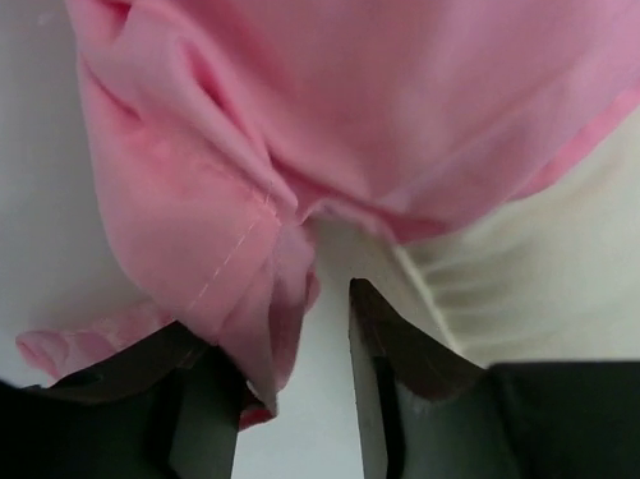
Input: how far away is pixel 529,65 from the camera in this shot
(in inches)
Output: About 4.6 in.
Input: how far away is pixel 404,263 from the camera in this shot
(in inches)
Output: About 6.1 in.
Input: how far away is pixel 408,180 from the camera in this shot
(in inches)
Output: About 4.9 in.
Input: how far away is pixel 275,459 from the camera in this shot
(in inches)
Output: About 8.6 in.
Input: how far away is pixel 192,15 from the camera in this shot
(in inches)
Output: About 4.1 in.
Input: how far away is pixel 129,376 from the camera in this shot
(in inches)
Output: About 3.0 in.
